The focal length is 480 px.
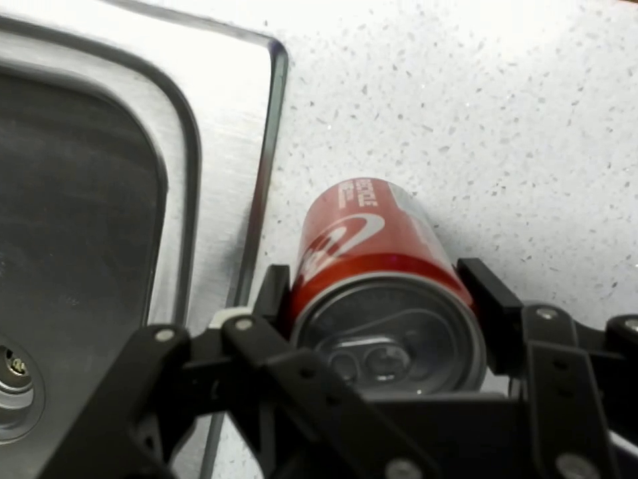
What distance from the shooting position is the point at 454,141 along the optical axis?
22.1cm

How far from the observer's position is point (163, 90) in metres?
0.22

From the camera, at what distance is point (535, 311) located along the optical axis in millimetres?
127

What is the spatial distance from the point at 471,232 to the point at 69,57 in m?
0.20

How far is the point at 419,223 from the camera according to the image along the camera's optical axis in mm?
172

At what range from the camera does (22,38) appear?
0.707 feet

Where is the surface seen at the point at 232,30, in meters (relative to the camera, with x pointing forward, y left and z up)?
(0.211, 0.038, 0.092)

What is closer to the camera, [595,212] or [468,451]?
[468,451]

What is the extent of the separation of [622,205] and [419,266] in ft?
0.46

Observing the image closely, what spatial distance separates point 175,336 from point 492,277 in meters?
0.10

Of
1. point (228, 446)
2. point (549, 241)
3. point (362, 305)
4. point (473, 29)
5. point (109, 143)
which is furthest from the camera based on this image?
point (109, 143)

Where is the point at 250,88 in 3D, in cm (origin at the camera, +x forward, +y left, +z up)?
(21.5, 3.1, 6.8)

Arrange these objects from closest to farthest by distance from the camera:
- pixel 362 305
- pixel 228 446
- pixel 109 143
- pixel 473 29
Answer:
1. pixel 362 305
2. pixel 473 29
3. pixel 228 446
4. pixel 109 143

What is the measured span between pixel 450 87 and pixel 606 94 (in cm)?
6.4

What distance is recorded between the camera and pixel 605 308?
0.24m

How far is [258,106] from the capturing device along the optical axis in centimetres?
21.7

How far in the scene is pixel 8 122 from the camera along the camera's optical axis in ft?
1.15

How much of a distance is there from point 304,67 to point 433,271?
0.12 metres

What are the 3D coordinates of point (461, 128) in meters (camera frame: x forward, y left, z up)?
(0.219, -0.063, 0.049)

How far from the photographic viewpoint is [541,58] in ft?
0.69

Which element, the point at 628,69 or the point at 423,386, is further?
the point at 628,69

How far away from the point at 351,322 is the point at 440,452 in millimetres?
56

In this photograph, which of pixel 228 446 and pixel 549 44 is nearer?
pixel 549 44
